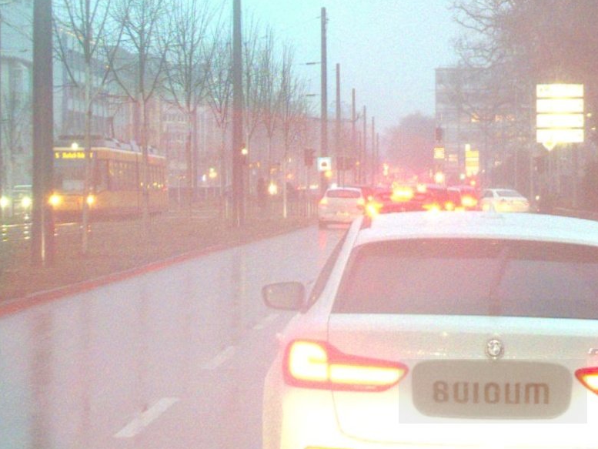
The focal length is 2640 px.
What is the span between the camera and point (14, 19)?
32921 millimetres

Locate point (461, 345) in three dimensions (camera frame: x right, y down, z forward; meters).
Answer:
(0.60, 0.44, 9.70)

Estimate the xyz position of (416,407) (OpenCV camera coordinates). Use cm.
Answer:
(43, 67, 970)

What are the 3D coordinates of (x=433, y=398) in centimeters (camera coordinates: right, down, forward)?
(50, 64, 971)

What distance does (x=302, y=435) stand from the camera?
32.0 ft

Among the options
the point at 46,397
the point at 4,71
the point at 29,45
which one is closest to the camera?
the point at 46,397

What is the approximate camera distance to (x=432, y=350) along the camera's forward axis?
971 centimetres

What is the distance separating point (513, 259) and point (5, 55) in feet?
95.1

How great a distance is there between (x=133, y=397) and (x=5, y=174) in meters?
28.8

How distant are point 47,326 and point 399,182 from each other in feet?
76.9

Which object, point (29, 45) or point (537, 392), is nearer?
point (537, 392)

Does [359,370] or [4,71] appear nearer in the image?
[359,370]

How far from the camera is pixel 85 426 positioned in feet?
31.5

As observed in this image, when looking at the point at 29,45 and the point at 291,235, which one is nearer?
the point at 291,235

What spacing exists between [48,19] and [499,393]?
23.7 metres

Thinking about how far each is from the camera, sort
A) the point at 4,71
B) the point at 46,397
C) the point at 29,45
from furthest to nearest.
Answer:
the point at 4,71 > the point at 29,45 > the point at 46,397

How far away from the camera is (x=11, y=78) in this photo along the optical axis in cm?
3292

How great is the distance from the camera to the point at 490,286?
9.73 m

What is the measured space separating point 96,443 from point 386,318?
1161 millimetres

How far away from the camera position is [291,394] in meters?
10.1

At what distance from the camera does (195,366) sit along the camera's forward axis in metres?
9.75

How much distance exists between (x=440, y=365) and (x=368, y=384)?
0.28 meters

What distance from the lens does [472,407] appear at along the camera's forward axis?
970 centimetres
